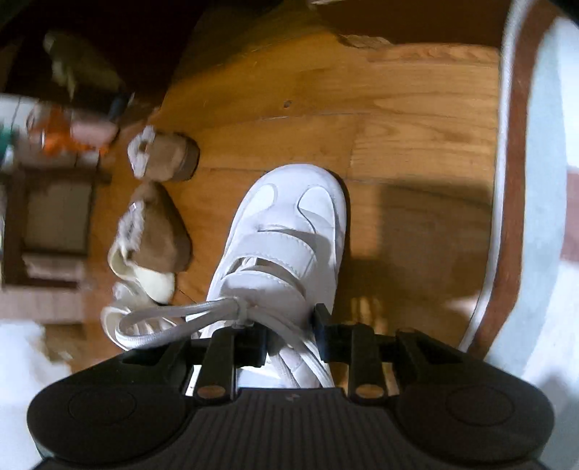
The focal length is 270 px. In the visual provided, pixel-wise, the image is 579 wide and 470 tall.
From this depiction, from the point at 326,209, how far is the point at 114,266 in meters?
0.459

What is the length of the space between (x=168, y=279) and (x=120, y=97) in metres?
0.486

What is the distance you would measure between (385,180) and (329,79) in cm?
13.8

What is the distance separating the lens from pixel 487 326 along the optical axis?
0.151 metres

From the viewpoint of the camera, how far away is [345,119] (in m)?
0.235

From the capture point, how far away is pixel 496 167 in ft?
0.496

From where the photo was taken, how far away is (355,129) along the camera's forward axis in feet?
0.749

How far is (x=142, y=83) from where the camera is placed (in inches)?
18.77

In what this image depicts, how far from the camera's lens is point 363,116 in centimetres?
22.3

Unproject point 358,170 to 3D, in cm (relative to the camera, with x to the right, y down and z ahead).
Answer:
(5.7, -7.2, 22.6)

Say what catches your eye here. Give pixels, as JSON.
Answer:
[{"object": "strapped white sneaker", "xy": [286, 246]}]

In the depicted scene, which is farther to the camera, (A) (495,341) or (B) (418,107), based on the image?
(B) (418,107)

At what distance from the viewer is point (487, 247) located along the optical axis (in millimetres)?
157

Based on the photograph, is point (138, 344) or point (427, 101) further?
point (427, 101)

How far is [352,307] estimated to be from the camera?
0.735 feet

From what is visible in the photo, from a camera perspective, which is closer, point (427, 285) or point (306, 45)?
point (427, 285)

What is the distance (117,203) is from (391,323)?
0.825 metres

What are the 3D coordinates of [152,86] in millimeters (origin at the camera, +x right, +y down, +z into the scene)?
(-347, -407, 499)
